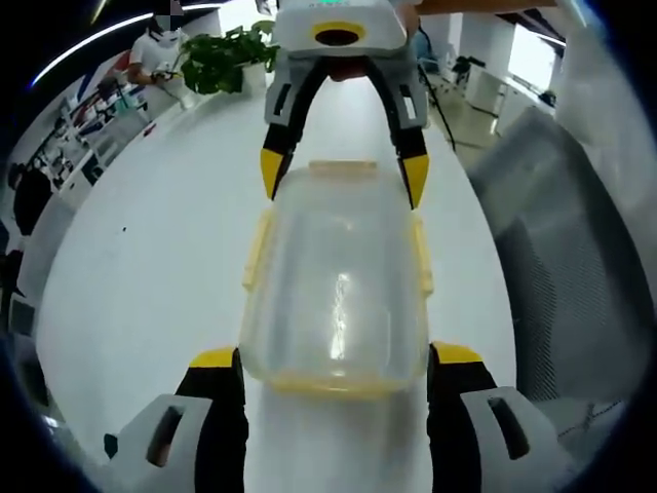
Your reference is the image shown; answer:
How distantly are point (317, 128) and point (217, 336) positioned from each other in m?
0.374

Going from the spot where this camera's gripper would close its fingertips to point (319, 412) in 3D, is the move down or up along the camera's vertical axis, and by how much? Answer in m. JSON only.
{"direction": "down", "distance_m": 0.084}

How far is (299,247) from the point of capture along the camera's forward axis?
197 mm

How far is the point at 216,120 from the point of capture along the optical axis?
1.491 ft

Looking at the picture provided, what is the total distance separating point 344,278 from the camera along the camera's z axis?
186mm

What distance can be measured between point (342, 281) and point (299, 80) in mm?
168

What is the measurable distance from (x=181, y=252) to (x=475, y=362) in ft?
1.007

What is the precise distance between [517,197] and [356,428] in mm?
338

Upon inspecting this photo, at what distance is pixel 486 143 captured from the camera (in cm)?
180.6

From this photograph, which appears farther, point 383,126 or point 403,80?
point 383,126

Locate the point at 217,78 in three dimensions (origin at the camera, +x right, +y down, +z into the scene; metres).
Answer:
(-0.361, -0.523, 0.446)

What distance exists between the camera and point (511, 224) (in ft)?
0.748

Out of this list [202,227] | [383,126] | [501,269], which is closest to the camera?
[501,269]

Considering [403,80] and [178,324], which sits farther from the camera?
[178,324]

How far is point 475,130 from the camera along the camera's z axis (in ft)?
6.377

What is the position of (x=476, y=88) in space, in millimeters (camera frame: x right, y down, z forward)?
(2125, -2361, 2038)

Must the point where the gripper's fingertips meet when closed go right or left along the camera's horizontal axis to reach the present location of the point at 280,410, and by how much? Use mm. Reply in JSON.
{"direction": "left", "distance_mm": 42}

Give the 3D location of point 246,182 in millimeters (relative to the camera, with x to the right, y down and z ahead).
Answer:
(-127, -96, 291)

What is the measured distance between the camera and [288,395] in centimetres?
14.9

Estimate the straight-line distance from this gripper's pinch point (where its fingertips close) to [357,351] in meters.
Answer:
0.048

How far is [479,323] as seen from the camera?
173 millimetres

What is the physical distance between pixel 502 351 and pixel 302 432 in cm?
20.5

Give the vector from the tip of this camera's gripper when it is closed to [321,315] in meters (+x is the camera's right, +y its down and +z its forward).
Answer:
(-0.007, 0.005, 0.047)

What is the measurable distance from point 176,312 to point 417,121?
0.293 meters

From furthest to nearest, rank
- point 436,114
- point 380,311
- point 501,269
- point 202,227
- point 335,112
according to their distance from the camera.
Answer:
point 436,114
point 335,112
point 202,227
point 501,269
point 380,311

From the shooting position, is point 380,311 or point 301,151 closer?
point 380,311

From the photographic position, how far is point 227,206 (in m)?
0.266
